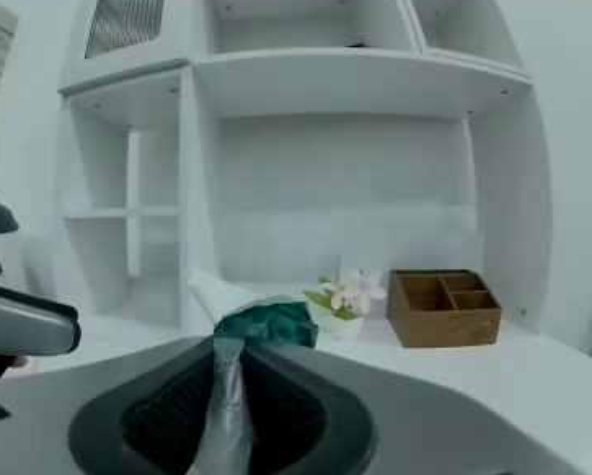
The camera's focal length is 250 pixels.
Could you work out the distance between the spot at pixel (83, 204) and the spot at pixel (245, 397) in cm?

52.0

I'd like the distance from the camera to the spot at pixel (181, 289). Report lengths in cm.

35.3

Find which of the spot at pixel (317, 85) and the spot at pixel (408, 49) lies farther from the camera.

spot at pixel (317, 85)

